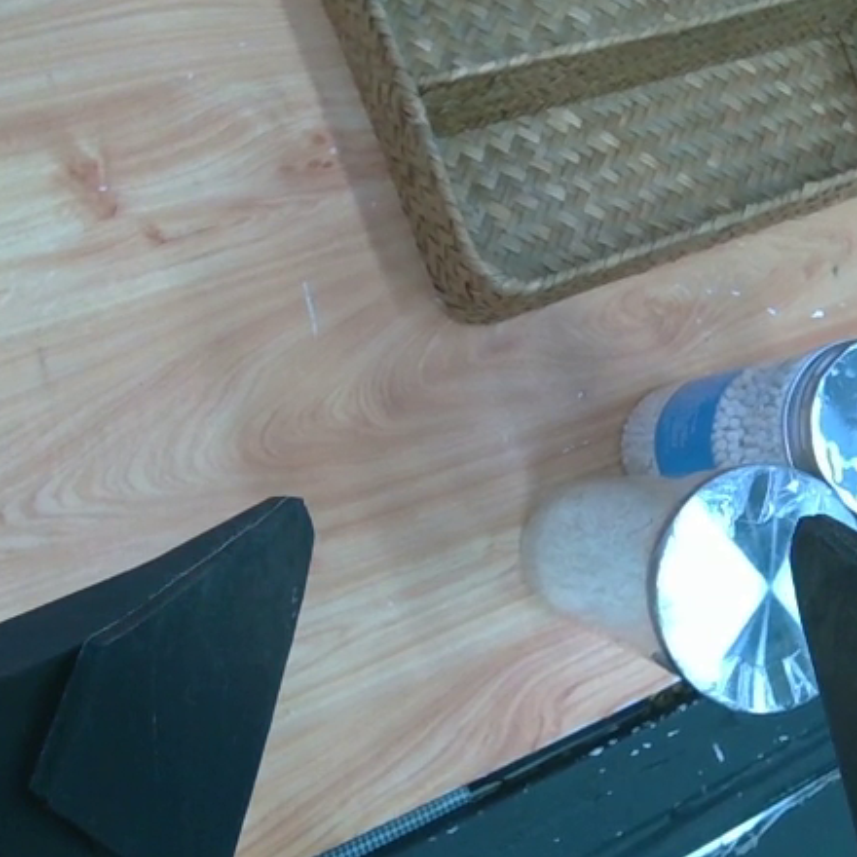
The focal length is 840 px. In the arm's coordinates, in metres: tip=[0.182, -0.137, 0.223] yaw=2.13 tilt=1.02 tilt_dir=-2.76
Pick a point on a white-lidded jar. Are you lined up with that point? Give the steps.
White-lidded jar: at (848, 409)
Where the gripper would land if lowered vertically: (408, 518)
Error right in the picture ≈ 0.110 m
Error up in the picture ≈ 0.035 m
Picture right, in the arm's axes = (cos(yaw), sin(yaw)) = (cos(2.13), sin(2.13)) = (-0.531, 0.848)
Picture up, in the arm's axes = (-sin(yaw), cos(yaw)) = (-0.848, -0.531)
Move = error right × picture right + error up × picture up = 0.110 × (-0.531, 0.848) + 0.035 × (-0.848, -0.531) = (-0.088, 0.075) m
New position = tip + move = (0.182, -0.137) + (-0.088, 0.075) = (0.094, -0.062) m
Distance to move = √((-0.088)² + 0.075²) = 0.116 m
Lined up (within 0.02 m)? 0.116 ≥ 0.02, so no
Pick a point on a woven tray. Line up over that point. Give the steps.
Woven tray: at (635, 96)
Where the gripper would land if lowered vertically: (408, 518)
Error right in the picture ≈ 0.098 m
Error up in the picture ≈ 0.203 m
Picture right, in the arm's axes = (cos(yaw), sin(yaw)) = (cos(2.13), sin(2.13)) = (-0.531, 0.848)
Picture up, in the arm's axes = (-sin(yaw), cos(yaw)) = (-0.848, -0.531)
Move = error right × picture right + error up × picture up = 0.098 × (-0.531, 0.848) + 0.203 × (-0.848, -0.531) = (-0.224, -0.025) m
New position = tip + move = (0.182, -0.137) + (-0.224, -0.025) = (-0.042, -0.162) m
Distance to move = √((-0.224)² + (-0.025)²) = 0.225 m
Already lined up (within 0.02 m)? 0.225 ≥ 0.02, so no
